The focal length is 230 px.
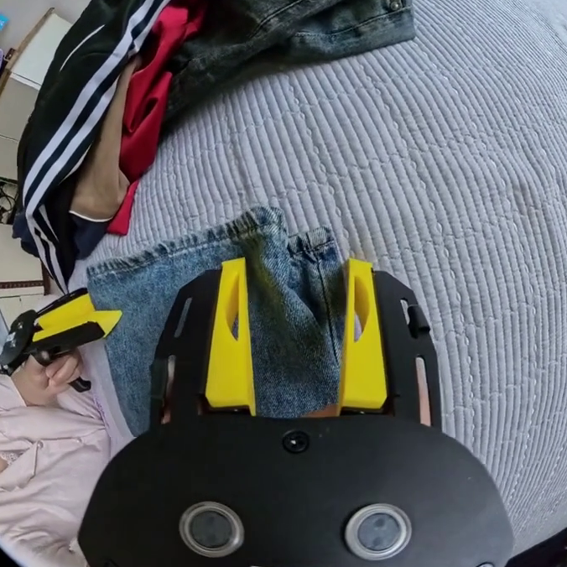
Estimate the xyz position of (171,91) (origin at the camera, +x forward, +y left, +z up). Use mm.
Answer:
(158, 109, 175)

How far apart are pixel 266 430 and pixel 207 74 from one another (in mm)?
238

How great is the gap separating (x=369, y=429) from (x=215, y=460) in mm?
36

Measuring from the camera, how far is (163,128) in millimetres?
200

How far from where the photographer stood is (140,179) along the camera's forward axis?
0.216m

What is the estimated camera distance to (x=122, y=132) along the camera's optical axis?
17.0cm

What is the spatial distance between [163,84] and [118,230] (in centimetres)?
15.9

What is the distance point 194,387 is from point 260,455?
0.099ft

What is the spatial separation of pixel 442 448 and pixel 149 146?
287 mm

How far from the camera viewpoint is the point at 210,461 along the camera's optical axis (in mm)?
44

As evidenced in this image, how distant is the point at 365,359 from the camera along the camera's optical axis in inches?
2.80

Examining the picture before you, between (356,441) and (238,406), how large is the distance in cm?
3.4

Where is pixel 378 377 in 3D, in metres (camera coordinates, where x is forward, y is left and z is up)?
(0.066, -0.029, -0.030)

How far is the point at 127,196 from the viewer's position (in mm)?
215

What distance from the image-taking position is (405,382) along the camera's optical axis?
63mm

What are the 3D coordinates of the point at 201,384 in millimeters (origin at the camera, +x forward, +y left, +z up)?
(67, 25, -31)

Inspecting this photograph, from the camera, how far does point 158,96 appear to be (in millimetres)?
153

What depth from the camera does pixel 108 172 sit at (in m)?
0.183
